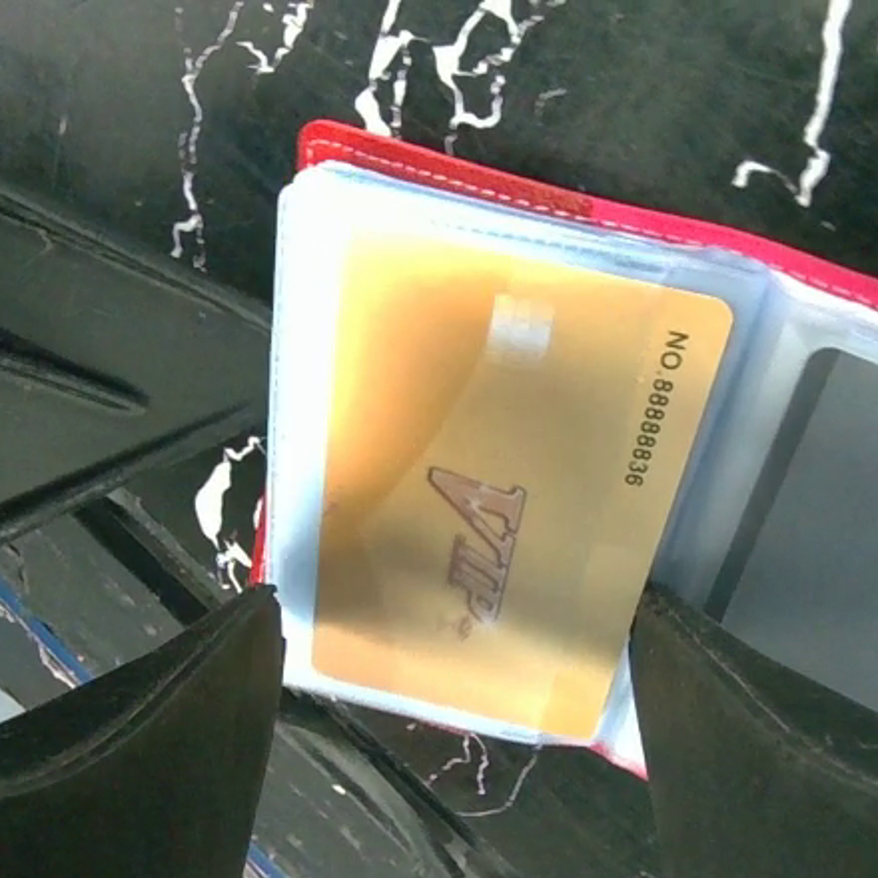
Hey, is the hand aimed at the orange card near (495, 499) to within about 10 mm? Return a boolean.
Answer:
false
